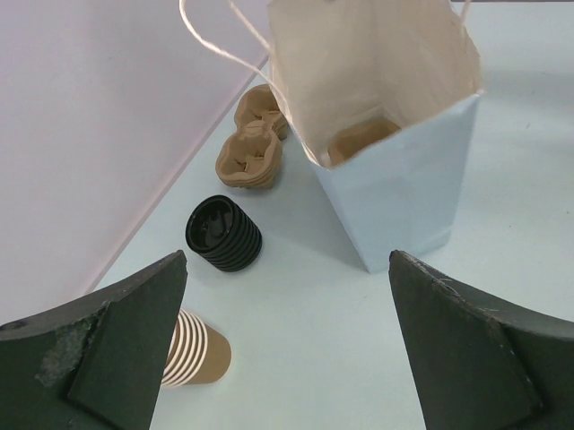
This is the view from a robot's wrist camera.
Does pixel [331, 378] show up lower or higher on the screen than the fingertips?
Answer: lower
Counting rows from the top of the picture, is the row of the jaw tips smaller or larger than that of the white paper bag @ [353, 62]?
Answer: larger
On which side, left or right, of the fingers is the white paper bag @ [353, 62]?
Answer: right
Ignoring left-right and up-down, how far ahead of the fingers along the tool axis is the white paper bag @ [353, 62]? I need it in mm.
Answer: 325 millimeters
